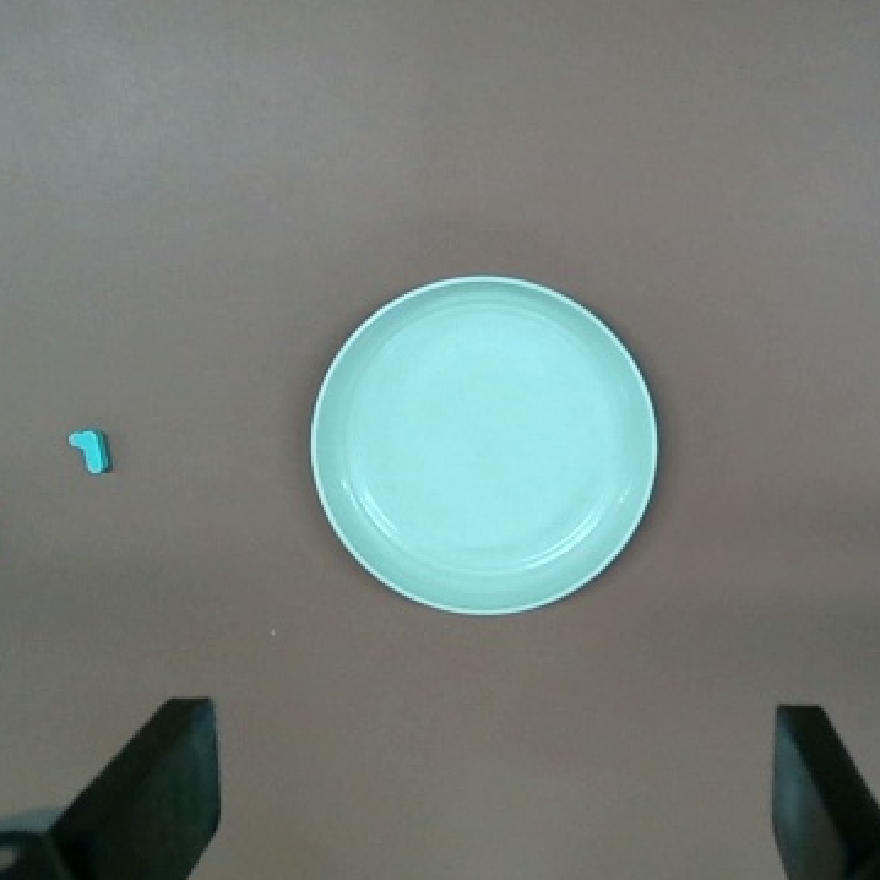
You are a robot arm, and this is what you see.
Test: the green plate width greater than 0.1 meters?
yes
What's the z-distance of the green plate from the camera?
The camera is 0.565 meters from the green plate.
